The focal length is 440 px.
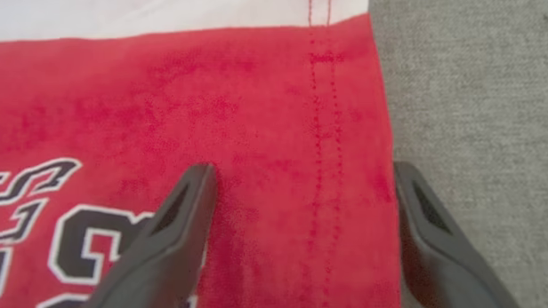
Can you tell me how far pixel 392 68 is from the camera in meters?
0.127

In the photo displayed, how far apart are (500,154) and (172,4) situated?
0.119m

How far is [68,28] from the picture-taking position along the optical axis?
0.161 m

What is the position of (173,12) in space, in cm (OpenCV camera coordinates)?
(-3.5, -5.0, 15.4)

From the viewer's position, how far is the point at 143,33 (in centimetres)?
15.2

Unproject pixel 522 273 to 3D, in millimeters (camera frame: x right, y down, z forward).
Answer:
(58, 28, 99)

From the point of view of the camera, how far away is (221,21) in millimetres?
147

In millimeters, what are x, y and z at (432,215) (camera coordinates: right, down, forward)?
(32, 13, 87)

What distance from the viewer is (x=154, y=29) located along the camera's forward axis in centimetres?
15.2

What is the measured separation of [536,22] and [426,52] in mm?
40

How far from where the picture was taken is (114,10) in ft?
0.526

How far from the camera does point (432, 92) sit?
0.122 m

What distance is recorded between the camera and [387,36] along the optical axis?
133 mm

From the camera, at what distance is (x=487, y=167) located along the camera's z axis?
0.111 m
